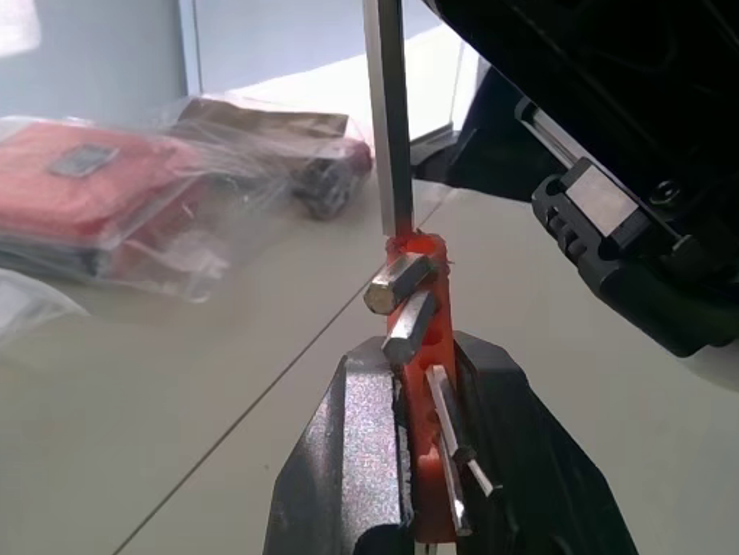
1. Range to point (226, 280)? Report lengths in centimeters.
Point (226, 280) sits 47.0 centimeters from the camera.
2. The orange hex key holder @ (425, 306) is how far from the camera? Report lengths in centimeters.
From the lens, the orange hex key holder @ (425, 306) is about 7.9 centimeters away.
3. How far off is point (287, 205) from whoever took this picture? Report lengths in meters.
Looking through the camera, point (287, 205) is about 0.577 meters away.
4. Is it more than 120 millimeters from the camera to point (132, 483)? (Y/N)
Y
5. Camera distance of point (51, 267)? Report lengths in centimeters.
From the viewpoint of this photo, point (51, 267) is 42.5 centimeters away.
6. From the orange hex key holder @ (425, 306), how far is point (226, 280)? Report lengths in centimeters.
The distance separating the orange hex key holder @ (425, 306) and point (226, 280) is roughly 41.1 centimeters.
